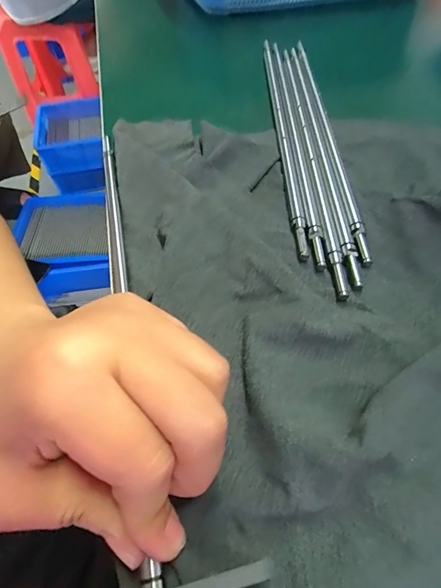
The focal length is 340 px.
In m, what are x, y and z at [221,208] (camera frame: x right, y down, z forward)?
(0.001, -0.050, 0.203)

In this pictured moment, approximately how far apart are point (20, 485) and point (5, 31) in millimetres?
1431

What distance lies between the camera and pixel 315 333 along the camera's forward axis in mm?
151

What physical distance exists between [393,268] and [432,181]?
0.069 meters

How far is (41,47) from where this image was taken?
51.40 inches

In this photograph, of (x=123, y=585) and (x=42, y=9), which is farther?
(x=42, y=9)

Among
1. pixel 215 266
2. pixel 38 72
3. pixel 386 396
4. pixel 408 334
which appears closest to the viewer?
pixel 386 396

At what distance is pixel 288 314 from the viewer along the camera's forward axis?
0.506 feet

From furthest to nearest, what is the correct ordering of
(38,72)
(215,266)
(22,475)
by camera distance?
(38,72), (215,266), (22,475)

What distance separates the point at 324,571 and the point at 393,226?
0.544 ft

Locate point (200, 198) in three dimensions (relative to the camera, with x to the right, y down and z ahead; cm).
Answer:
(-1.2, -5.6, 20.1)

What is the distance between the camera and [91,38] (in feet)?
3.580

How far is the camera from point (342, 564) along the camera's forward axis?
0.370 ft

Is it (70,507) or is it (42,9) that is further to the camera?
(42,9)

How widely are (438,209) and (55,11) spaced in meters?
1.248

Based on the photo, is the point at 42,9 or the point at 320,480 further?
the point at 42,9

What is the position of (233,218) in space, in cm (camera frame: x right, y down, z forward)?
(0.8, -4.4, 19.8)

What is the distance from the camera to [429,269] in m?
0.180

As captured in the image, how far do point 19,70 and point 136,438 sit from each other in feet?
4.869

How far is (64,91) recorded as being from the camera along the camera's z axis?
4.811 feet

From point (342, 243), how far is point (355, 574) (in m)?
0.144

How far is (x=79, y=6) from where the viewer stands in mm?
992

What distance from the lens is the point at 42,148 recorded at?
1.090 metres
